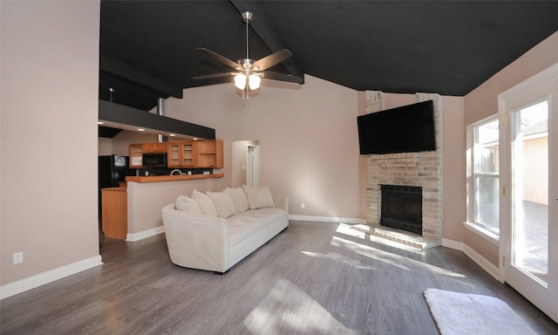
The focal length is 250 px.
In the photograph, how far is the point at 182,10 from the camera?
3385mm

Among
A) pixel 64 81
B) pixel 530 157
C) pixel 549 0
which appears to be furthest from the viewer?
pixel 64 81

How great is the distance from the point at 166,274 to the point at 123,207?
81.2 inches

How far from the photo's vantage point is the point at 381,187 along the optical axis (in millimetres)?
4891

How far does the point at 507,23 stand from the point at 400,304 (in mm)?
2518

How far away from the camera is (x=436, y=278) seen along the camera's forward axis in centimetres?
270

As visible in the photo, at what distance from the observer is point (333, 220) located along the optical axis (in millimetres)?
5449

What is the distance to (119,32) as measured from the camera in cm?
388

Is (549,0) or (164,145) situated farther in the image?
(164,145)

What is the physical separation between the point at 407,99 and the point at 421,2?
243 cm

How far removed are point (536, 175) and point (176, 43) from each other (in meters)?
5.09

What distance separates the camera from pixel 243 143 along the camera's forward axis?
22.4 feet

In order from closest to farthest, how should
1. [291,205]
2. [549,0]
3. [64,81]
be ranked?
[549,0] → [64,81] → [291,205]

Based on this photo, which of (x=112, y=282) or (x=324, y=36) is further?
(x=324, y=36)

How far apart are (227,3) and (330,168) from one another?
3.60 meters

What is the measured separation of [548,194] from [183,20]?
15.1 feet

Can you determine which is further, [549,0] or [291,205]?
[291,205]

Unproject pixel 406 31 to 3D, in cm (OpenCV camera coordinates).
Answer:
(138, -146, 266)

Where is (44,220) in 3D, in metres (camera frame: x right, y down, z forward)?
(-2.49, 0.56, 2.62)

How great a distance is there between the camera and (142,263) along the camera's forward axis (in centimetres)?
314

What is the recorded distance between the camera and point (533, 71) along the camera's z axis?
7.13 feet

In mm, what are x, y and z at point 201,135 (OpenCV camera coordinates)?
(-1867, -770, 5957)

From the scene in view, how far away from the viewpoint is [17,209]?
2406 mm
